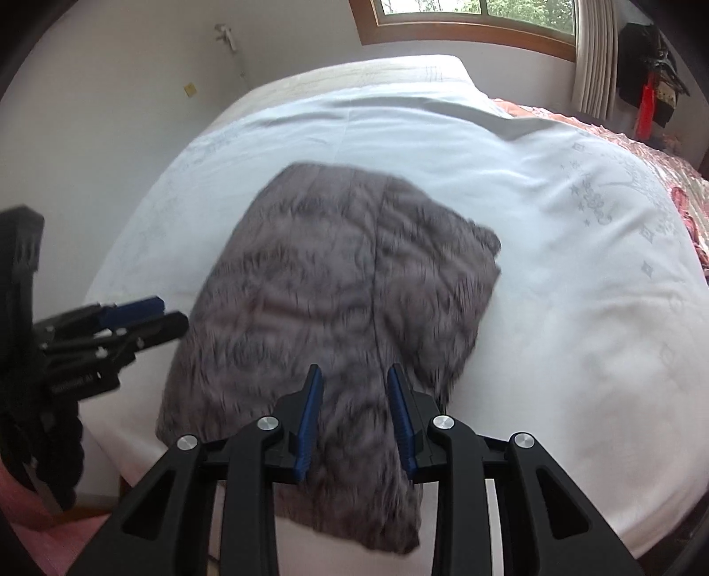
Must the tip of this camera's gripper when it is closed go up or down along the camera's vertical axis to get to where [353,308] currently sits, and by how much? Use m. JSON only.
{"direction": "up", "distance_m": 0.032}

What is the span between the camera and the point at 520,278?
0.749ft

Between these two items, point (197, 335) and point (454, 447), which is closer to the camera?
point (454, 447)

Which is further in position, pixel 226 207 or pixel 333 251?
pixel 226 207

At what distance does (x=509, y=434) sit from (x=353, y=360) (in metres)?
0.143

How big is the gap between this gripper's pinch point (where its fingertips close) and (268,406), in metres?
0.052

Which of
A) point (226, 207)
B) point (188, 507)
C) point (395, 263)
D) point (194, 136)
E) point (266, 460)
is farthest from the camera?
point (194, 136)

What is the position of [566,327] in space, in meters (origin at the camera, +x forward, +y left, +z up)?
(0.194, -0.195, -0.023)

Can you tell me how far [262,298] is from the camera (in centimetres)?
16.4

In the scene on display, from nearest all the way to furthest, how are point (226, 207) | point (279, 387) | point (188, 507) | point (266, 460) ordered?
1. point (188, 507)
2. point (266, 460)
3. point (279, 387)
4. point (226, 207)

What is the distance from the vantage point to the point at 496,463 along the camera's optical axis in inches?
2.37

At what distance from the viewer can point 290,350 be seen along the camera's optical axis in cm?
15.0

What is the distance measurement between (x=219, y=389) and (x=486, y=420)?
19.2 cm

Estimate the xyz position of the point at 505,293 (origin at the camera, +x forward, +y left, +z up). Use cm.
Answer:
(22.6, -14.2, 0.8)

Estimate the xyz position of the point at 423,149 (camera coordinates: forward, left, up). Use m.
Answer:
(0.352, -0.105, 0.228)

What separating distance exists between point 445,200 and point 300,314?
0.758 feet

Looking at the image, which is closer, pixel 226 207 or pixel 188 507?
pixel 188 507

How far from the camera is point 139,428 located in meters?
0.242

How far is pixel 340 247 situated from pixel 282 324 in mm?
64

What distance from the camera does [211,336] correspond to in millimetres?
158

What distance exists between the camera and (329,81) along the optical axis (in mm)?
672

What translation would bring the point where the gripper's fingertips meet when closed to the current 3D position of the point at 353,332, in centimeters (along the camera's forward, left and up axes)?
(2.5, 0.1, 1.9)

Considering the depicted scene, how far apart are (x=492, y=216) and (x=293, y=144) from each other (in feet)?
1.320

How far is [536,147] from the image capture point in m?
0.322

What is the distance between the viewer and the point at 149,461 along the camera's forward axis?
0.715ft

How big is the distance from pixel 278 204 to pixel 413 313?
0.457 ft

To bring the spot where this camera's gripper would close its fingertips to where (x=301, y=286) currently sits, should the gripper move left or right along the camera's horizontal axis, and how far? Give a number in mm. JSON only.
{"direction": "left", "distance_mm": 33}
